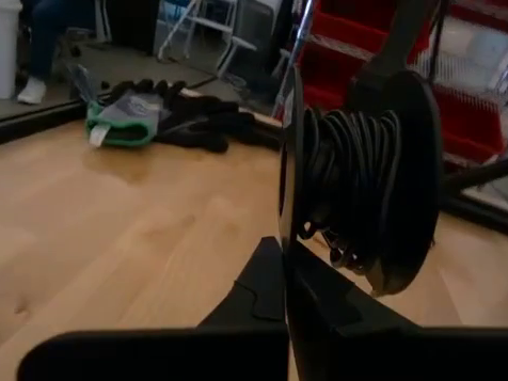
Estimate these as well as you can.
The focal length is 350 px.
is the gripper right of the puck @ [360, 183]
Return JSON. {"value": false}
